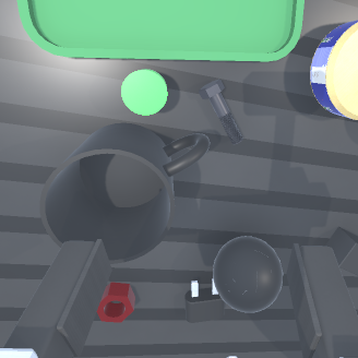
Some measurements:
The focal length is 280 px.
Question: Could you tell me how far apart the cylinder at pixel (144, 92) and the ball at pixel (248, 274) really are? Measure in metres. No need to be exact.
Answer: About 0.17 m.

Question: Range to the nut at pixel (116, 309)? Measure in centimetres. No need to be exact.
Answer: About 31 cm.

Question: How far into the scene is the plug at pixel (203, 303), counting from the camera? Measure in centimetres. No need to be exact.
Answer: About 31 cm.

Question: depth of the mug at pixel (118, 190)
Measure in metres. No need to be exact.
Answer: About 0.27 m.

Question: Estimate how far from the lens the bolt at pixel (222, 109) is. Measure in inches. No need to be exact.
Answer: About 9 in.

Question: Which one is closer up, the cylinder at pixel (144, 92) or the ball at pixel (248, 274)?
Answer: The cylinder.

